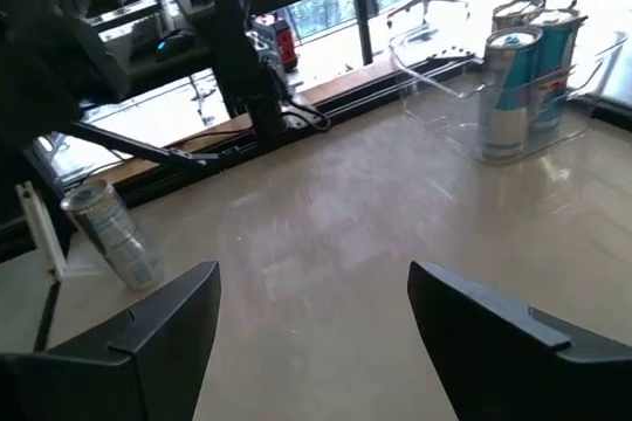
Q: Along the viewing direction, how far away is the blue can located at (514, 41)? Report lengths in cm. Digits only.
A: 39.0
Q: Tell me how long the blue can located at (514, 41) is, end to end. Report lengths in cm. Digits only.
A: 14.7
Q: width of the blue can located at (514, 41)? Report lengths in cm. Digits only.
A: 4.9
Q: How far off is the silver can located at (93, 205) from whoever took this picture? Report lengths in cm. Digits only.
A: 38.4
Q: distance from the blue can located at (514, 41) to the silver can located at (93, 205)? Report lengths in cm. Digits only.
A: 46.6
